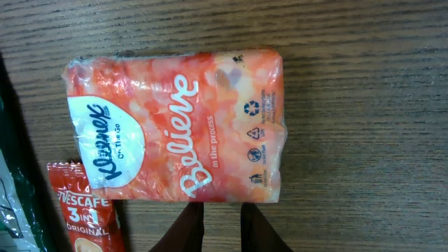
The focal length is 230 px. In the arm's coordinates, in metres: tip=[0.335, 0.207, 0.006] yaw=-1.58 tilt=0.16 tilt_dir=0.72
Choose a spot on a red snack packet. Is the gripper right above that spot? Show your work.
Red snack packet: pixel (92, 225)
Going straight down, the gripper lands at: (225, 186)
Offset right in the picture ≈ -0.068 m
Offset up in the picture ≈ -0.023 m
Picture right, in the arm's axes = (cos(yaw), sin(yaw)) = (cos(-1.58), sin(-1.58)) = (-0.009, -1.000)
Picture up, in the arm's axes = (-sin(yaw), cos(yaw)) = (1.000, -0.009)
Move = offset right × picture right + offset up × picture up = -0.068 × (-0.009, -1.000) + (-0.023) × (1.000, -0.009) = (-0.022, 0.068) m
Goal = tip + move = (0.335, 0.207) + (-0.022, 0.068) = (0.313, 0.275) m
Distance to move = √((-0.022)² + 0.068²) = 0.071 m
Lined up (within 0.02 m)? 0.071 ≥ 0.02, so no
